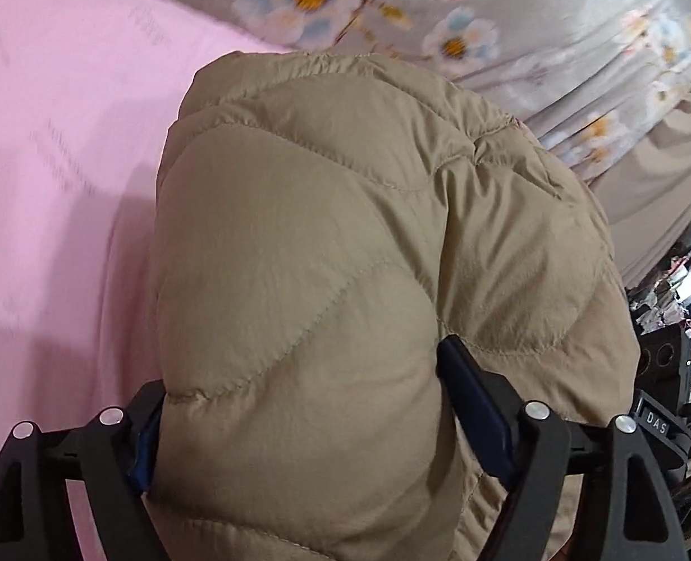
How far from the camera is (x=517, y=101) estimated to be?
68.4 cm

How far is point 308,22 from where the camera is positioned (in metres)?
0.51

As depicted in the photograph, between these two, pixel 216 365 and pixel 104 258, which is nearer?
pixel 216 365

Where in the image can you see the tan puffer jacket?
(349,249)

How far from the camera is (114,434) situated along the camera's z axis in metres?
0.06

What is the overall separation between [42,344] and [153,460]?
15.5cm

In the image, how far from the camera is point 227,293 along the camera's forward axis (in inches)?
3.38

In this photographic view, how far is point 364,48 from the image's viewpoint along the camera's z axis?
0.58 meters

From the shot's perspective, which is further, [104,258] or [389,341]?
[104,258]

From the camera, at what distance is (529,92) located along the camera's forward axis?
65.9 cm

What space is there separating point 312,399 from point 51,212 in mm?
246

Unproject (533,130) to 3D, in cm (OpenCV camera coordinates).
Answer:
(50.5, -38.0, 75.4)

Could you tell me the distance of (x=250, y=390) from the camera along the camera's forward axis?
0.259ft

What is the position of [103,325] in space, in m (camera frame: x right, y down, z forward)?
(-0.156, 0.033, 0.184)

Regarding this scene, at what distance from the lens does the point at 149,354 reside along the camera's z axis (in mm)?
199

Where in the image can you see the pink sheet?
(12, 153)

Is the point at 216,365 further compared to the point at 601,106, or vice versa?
the point at 601,106

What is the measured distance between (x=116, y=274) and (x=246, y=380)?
7.41 inches

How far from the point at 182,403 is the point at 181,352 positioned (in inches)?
0.53
